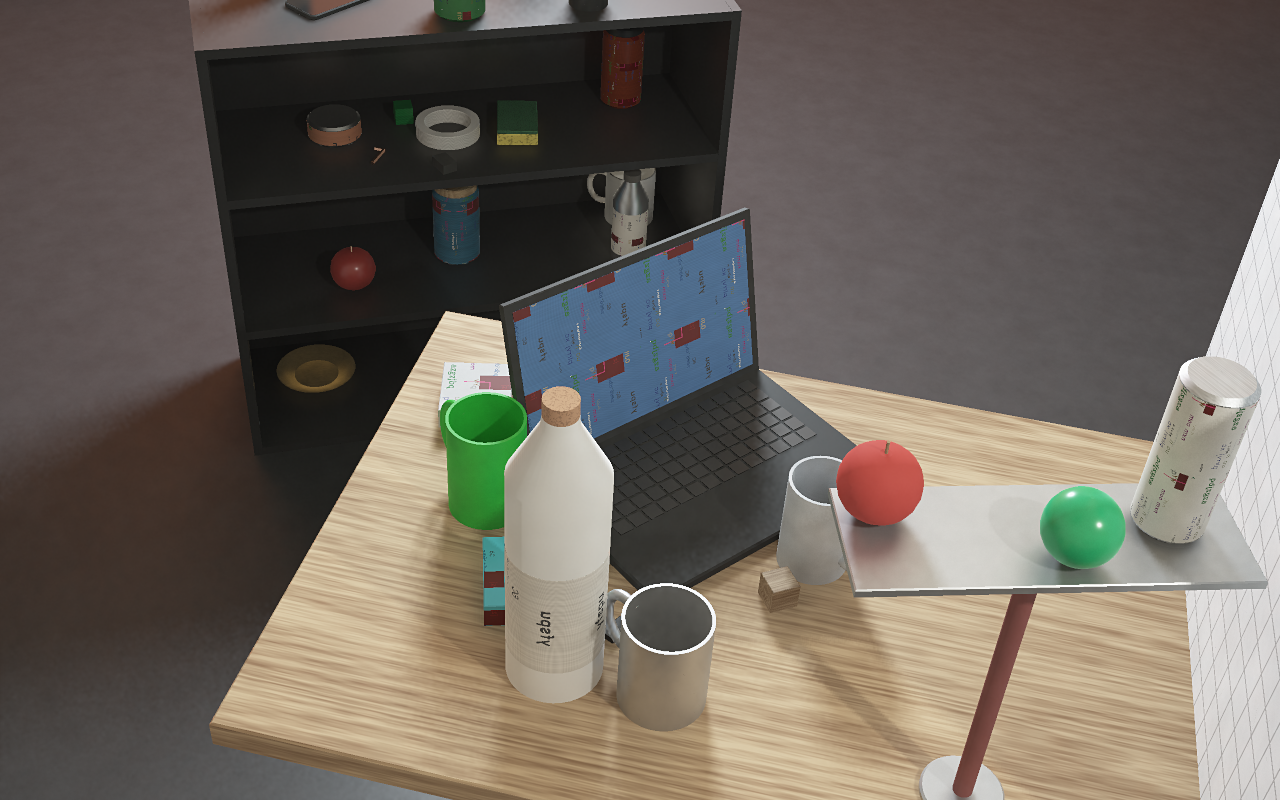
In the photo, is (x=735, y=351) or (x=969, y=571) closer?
(x=969, y=571)

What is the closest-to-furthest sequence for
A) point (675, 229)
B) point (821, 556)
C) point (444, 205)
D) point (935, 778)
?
1. point (935, 778)
2. point (821, 556)
3. point (444, 205)
4. point (675, 229)

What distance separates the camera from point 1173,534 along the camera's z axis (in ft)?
3.440

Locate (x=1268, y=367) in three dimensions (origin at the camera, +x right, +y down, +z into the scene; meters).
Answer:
(0.552, -0.029, 1.312)

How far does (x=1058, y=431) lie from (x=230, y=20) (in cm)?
131.8

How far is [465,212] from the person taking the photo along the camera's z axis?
251.9 centimetres

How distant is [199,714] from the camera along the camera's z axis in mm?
2149

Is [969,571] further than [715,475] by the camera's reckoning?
No

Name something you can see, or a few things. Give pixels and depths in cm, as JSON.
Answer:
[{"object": "mug", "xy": [811, 523], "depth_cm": 138.7}, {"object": "cube", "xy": [779, 589], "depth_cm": 139.1}]

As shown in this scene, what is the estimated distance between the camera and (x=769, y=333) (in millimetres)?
2925

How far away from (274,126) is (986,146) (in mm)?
1806

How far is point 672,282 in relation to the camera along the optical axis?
1546 millimetres

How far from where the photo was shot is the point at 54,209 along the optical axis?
10.252 feet

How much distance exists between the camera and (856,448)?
41.20 inches

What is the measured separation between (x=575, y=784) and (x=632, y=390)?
461 millimetres

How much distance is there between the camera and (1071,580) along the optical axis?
1.026 metres

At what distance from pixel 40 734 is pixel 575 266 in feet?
3.716

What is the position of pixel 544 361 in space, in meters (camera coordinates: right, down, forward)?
(-0.094, -0.038, 1.475)
